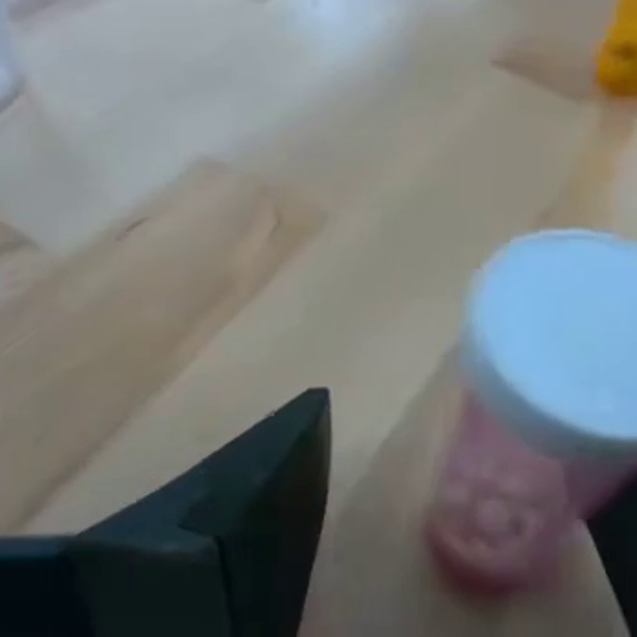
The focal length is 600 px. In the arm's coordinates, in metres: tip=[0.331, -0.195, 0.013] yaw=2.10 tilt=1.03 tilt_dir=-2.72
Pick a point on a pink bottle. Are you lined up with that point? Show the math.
Pink bottle: pixel (567, 416)
Where the gripper would land, going straight down: (452, 414)
Offset right in the image ≈ -0.001 m
Offset up in the image ≈ -0.026 m
Image right, in the arm's axes = (cos(yaw), sin(yaw)) = (cos(2.10), sin(2.10)) = (-0.505, 0.863)
Image up, in the arm's axes = (-sin(yaw), cos(yaw)) = (-0.863, -0.505)
Move = offset right × image right + offset up × image up = -0.001 × (-0.505, 0.863) + (-0.026) × (-0.863, -0.505) = (0.023, 0.012) m
New position = tip + move = (0.331, -0.195) + (0.023, 0.012) = (0.354, -0.183) m
Length of the move = √(0.023² + 0.012²) = 0.026 m
Lined up (within 0.02 m)? 0.026 ≥ 0.02, so no
